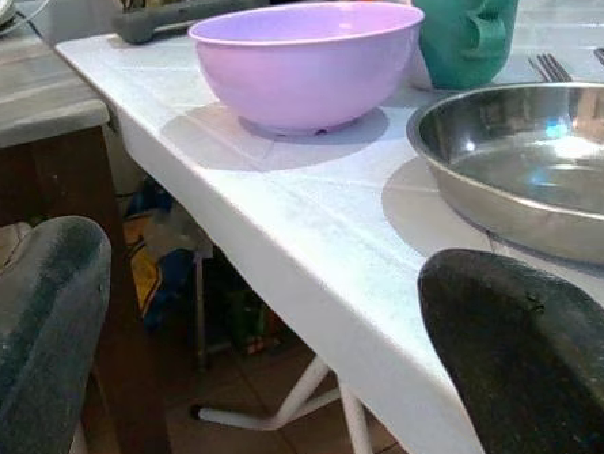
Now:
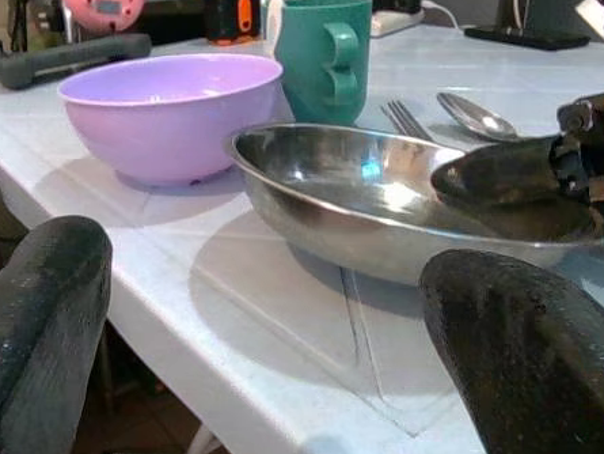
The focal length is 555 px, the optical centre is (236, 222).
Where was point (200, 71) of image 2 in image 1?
[329, 19]
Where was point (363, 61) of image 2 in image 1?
[512, 9]
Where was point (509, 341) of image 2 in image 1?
on the gripper
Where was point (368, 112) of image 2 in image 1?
[511, 68]
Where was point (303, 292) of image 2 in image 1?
[444, 243]
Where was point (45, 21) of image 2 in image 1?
out of view
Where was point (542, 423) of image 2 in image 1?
on the gripper
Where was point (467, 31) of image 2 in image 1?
out of view
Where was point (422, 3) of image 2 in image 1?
out of view
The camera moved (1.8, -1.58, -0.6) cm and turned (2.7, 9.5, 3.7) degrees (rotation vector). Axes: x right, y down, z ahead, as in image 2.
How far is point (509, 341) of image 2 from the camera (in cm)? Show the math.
Same point in image 1: it moves with the camera, so can't triangulate
Depth by eye: about 7.5 cm
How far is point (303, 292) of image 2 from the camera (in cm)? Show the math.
Same point in image 1: (444, 243)
Lens distortion: small
Corrected for the turn = (444, 243) rotated by (-2.7, -9.5, -3.7) degrees = (346, 258)
Disparity in x = 346 - 303 = 43 px
Pixels from centre = 346 - 236 = 110 px
Depth = (focal length * move right - pixels from centre * move ahead) / disparity = (555 * 1.8 - 110 * (-0.6)) / 43 = (999 - (-66)) / 43 = 1065 / 43 = 24.8 cm
